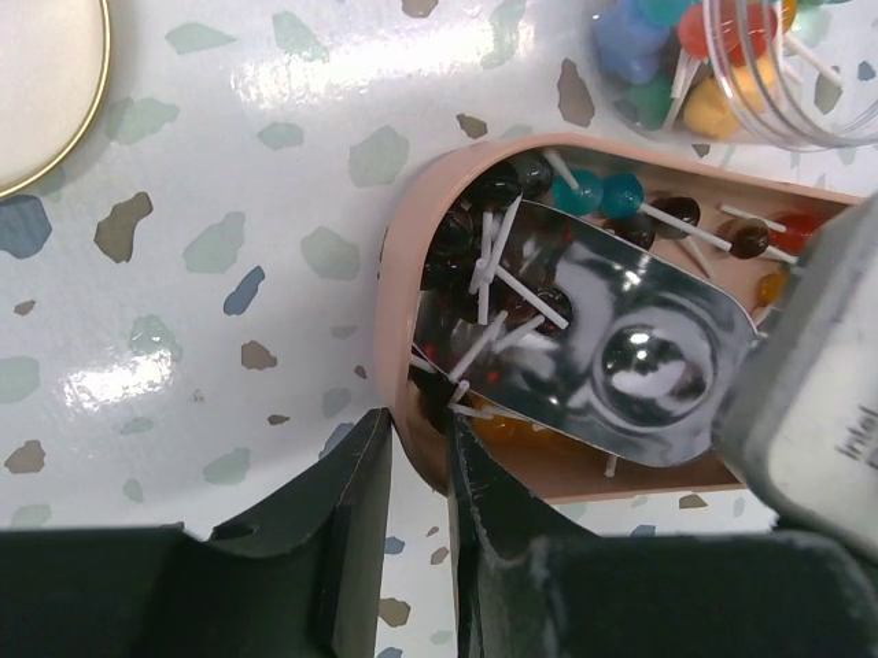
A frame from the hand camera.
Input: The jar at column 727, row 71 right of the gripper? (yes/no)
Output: yes
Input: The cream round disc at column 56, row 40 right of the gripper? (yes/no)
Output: no
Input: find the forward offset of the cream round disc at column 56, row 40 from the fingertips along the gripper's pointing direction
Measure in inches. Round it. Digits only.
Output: 2
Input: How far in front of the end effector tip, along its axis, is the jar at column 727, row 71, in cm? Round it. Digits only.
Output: 6
